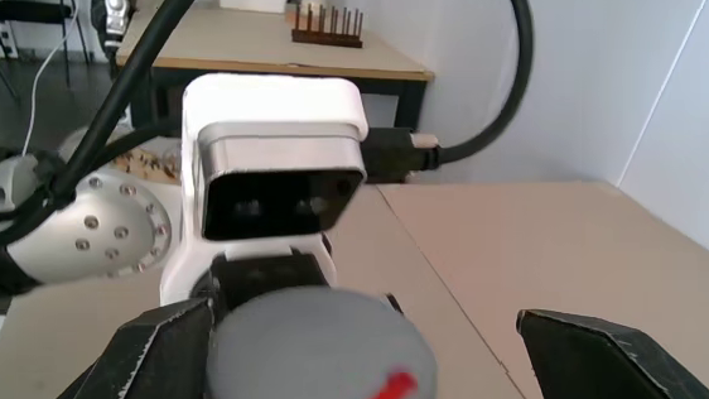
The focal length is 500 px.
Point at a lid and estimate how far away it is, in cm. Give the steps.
Location: (321, 373)
Opposite edges: (207, 368), (436, 384)
Apparent size = sqrt((436 - 207)^2 + (384 - 368)^2) = 230 px
Real size: about 4.5 cm
Distance = focal length * real size / apparent size = 500 * 4.5 / 230 = 9.8 cm
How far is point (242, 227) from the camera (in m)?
0.15
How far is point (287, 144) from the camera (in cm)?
12.2
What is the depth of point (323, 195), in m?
0.14
